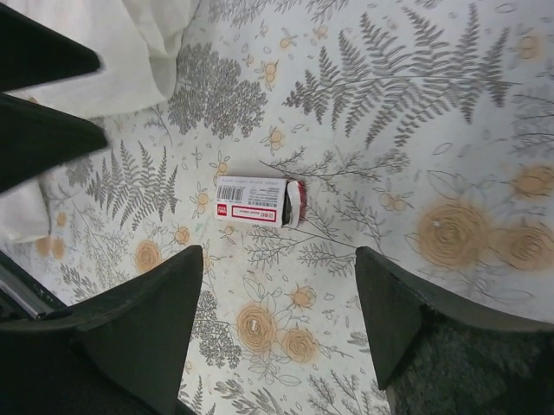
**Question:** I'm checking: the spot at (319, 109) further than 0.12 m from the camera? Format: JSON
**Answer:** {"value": true}

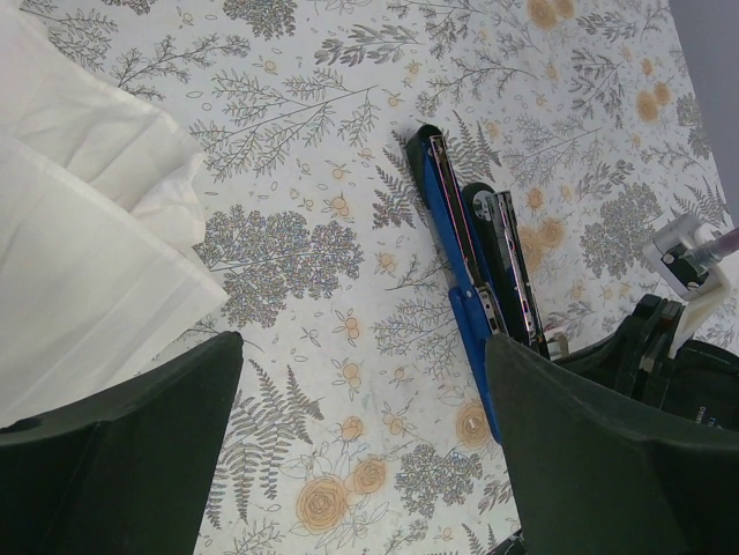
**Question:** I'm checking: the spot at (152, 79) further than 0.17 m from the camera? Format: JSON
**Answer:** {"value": true}

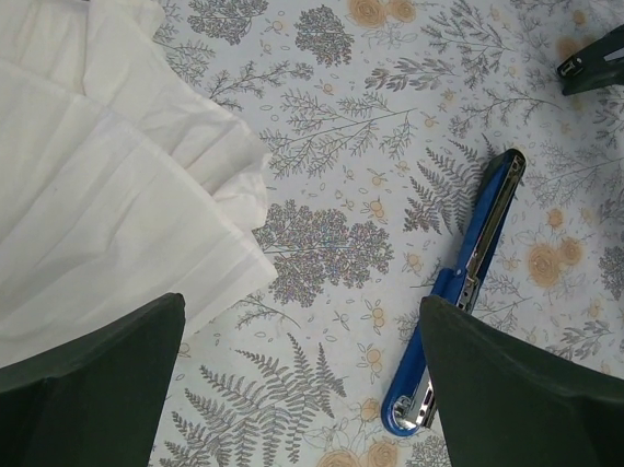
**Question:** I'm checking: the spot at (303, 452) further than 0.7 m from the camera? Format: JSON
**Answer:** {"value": false}

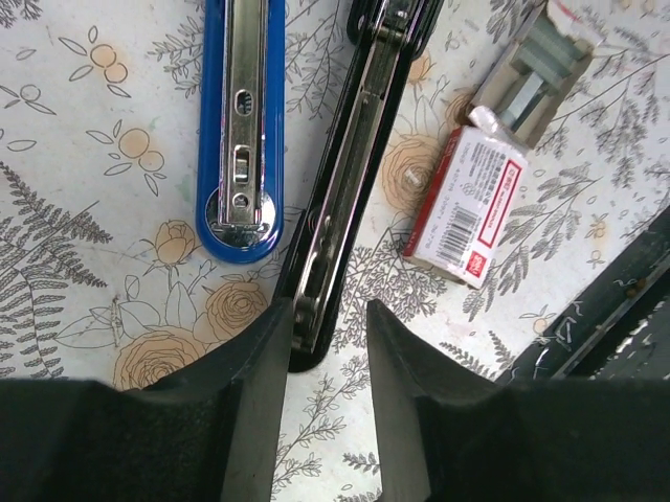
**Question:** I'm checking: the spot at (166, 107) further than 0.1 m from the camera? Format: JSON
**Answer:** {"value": true}

